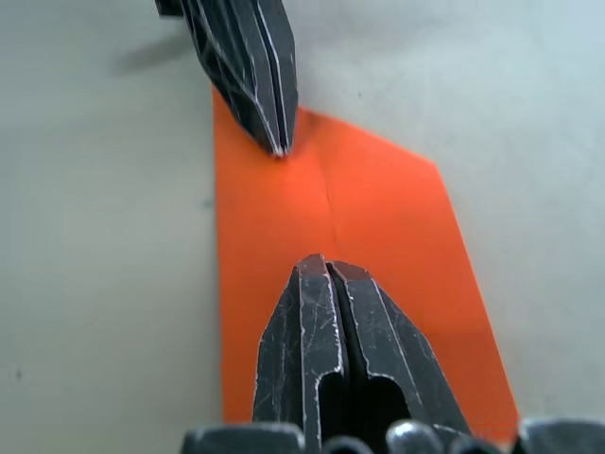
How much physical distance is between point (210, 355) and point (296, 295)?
0.050m

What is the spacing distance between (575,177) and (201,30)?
5.62 inches

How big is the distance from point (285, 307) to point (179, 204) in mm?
75

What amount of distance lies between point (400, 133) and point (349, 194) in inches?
1.46

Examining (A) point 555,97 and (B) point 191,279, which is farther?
(A) point 555,97

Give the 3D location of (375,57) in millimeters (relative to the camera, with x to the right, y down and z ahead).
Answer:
(31, -71, 157)

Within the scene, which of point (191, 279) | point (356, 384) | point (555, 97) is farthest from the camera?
point (555, 97)

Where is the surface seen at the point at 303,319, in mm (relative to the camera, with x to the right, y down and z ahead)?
(0, 17, 66)

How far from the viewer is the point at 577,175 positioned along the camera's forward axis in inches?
5.31

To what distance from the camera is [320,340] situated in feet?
0.205

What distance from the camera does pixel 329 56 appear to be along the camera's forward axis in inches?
6.19

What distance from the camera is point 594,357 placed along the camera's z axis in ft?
0.359

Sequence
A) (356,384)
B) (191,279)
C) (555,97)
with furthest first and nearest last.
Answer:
1. (555,97)
2. (191,279)
3. (356,384)

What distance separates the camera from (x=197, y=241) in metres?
0.123

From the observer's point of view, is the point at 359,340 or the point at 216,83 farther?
the point at 216,83

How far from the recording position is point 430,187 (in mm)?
126

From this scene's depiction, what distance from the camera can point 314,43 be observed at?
0.526ft

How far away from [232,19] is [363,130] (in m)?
0.059

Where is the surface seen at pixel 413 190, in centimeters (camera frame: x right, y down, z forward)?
(3.7, -1.1, 12.3)

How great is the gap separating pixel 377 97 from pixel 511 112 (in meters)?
0.054

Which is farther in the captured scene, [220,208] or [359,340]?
[220,208]

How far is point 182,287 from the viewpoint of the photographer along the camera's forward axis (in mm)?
117

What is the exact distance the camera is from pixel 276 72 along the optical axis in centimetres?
12.5
